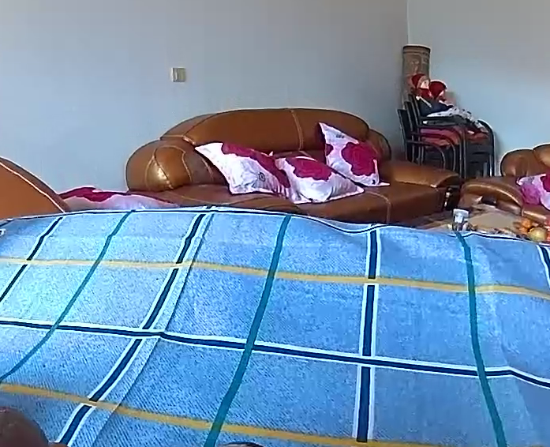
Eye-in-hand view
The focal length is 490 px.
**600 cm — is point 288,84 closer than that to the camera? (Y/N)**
Y

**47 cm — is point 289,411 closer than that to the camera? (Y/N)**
Y

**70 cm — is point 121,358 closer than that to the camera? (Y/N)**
Y

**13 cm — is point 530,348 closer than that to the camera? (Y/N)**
N

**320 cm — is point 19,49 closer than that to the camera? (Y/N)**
Y

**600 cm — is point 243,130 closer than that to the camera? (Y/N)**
Y

